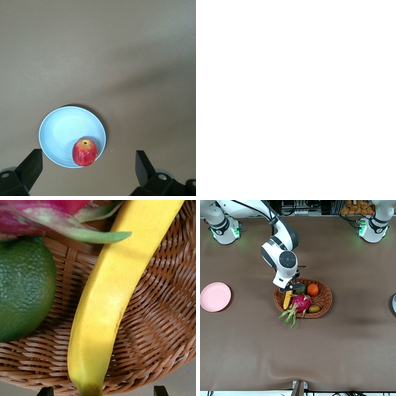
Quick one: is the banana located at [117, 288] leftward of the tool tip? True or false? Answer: False
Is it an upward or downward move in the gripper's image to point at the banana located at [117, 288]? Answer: Up
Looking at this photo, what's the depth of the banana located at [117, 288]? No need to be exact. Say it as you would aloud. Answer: Six inches
